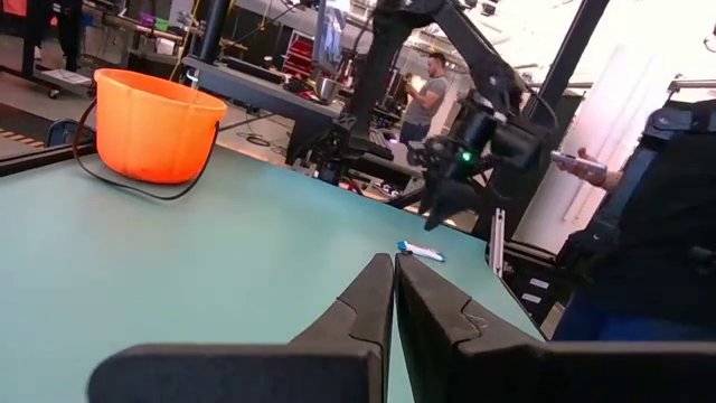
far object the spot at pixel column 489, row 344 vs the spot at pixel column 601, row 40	spot at pixel column 601, row 40
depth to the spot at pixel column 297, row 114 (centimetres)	105.3
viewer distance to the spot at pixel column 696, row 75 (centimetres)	293.6
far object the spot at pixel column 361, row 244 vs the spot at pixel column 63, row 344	spot at pixel column 361, row 244
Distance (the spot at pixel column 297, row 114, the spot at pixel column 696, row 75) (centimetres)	357.2
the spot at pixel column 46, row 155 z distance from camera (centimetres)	50.5
